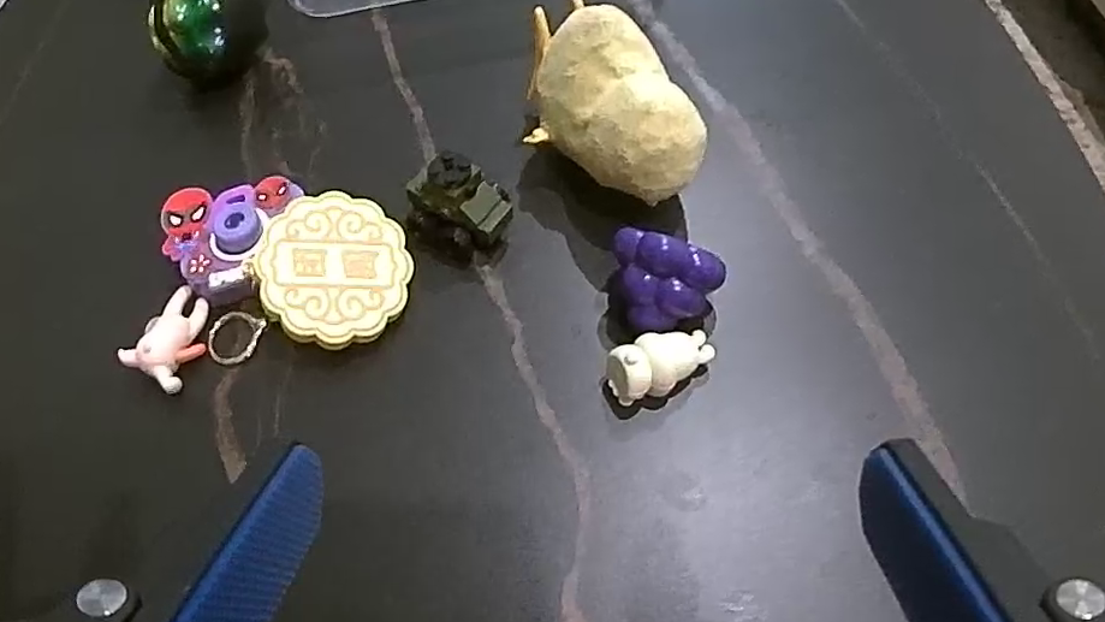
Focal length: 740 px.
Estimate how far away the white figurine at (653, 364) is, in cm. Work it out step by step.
Physical size ≈ 3.7 cm
Edges: (606, 376), (714, 350)
Size in pixels = √((714 - 606)² + (376 - 350)²) = 111 px
Depth = focal length × physical size / size in pixels = 740 × 3.7 / 111 = 24.7 cm
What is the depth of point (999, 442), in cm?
22.8
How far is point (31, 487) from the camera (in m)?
0.21
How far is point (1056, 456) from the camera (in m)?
0.22
